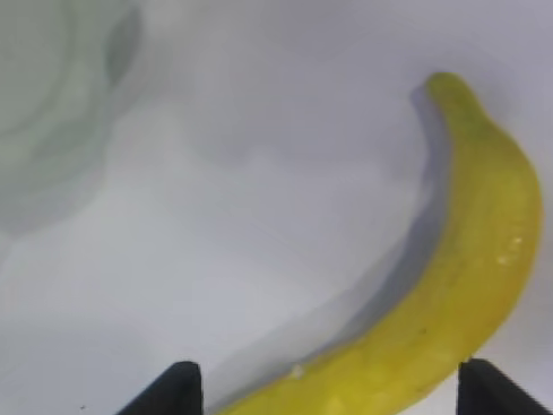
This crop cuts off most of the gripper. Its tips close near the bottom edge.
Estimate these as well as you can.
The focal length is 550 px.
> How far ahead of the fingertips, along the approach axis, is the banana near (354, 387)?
It's 7.9 centimeters.
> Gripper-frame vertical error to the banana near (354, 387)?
It's 5.1 centimeters down in the gripper's frame.
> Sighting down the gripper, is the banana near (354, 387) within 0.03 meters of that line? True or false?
false
